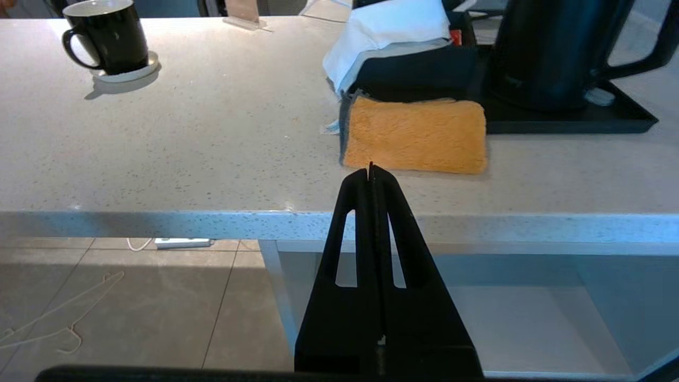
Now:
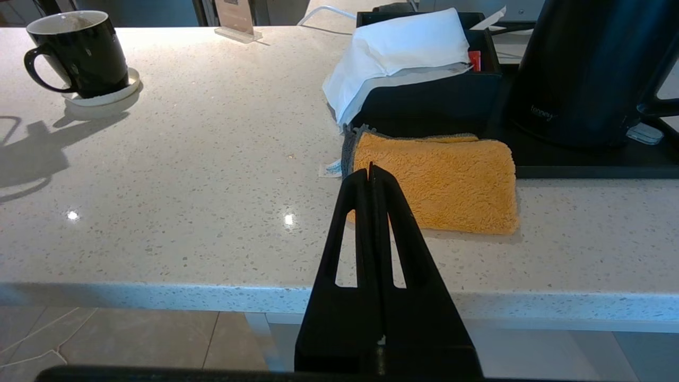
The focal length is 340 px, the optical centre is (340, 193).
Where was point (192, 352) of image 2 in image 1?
[198, 331]
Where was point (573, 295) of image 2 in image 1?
[529, 215]
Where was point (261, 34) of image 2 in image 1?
[266, 22]
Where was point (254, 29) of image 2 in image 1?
[260, 19]
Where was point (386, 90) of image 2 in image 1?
[377, 60]
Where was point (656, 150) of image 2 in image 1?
[609, 110]
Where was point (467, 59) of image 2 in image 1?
[448, 35]
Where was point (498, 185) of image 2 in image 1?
[471, 136]
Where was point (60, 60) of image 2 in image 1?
[92, 41]
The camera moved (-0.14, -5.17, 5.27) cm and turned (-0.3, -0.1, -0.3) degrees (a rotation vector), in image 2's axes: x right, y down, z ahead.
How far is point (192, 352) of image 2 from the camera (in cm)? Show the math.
Match in image 1: (198, 331)
Lens distortion: small
With the camera's turn undone = (198, 331) rotated by (0.3, 0.1, 0.3) degrees = (198, 328)
Shift in y = 328 - 352 = -24 px
Pixels from centre = 328 - 193 = 135 px
Depth = (focal length * move down - pixels from centre * move ahead) / shift = (340 * (-5.17) - 135 * 5.27) / (-24) = (-1757.8 - 711.45) / (-24) = -2469.25 / (-24) = 102.9 cm
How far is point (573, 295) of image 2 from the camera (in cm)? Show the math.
Match in image 1: (529, 215)
Lens distortion: small
With the camera's turn undone = (529, 215) rotated by (0.3, 0.1, 0.3) degrees = (530, 214)
Shift in y = 214 - 295 = -81 px
Pixels from centre = 214 - 193 = 21 px
Depth = (focal length * move down - pixels from centre * move ahead) / shift = (340 * (-5.17) - 21 * 5.27) / (-81) = (-1757.8 - 110.67) / (-81) = -1868.47 / (-81) = 23.1 cm
